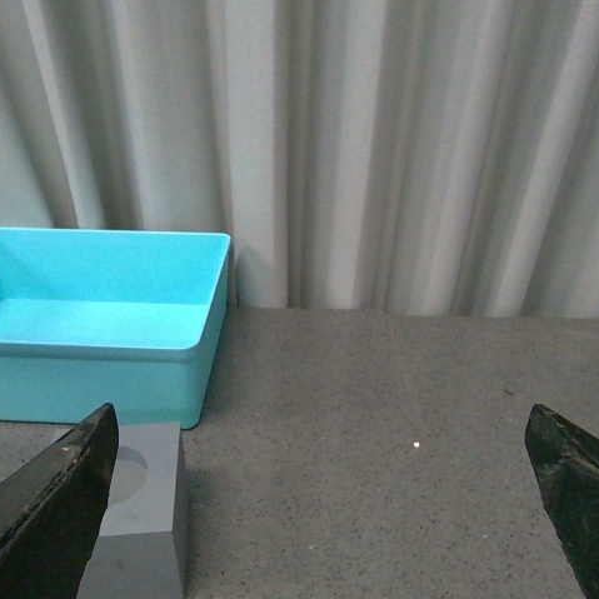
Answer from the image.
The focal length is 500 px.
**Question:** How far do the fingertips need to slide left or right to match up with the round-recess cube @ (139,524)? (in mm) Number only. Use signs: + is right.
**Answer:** -85

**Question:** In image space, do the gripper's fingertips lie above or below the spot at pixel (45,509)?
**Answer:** above

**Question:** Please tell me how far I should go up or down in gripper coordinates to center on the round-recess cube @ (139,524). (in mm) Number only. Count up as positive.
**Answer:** -186

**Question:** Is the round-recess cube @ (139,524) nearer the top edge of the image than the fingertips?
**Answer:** no

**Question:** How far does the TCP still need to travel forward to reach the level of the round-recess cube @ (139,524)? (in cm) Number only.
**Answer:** 11.0

